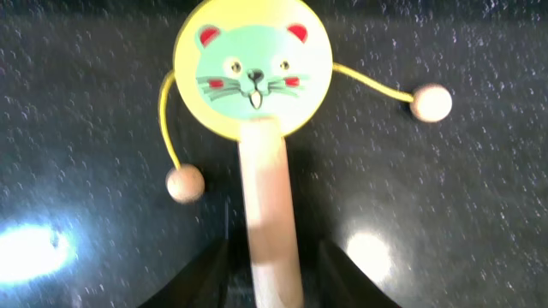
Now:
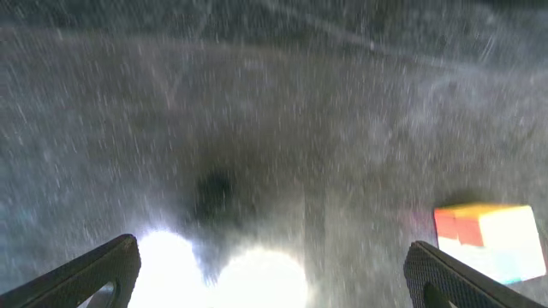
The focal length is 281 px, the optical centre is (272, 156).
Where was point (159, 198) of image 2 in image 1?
out of view
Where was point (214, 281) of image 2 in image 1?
out of view
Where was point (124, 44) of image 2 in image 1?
out of view
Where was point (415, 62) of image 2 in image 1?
out of view
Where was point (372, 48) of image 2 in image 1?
out of view
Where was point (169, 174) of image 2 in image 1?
out of view
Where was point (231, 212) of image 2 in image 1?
out of view
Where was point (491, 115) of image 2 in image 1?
out of view
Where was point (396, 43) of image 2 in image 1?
out of view
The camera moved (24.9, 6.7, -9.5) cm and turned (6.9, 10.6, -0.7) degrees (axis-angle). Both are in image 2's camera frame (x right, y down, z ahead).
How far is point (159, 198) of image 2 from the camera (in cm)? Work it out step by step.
Same point in image 1: out of view, so can't triangulate
Depth by eye ≈ 21.4 cm
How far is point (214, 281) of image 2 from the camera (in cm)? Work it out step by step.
Same point in image 1: out of view, so can't triangulate
Depth by eye ≈ 21.5 cm
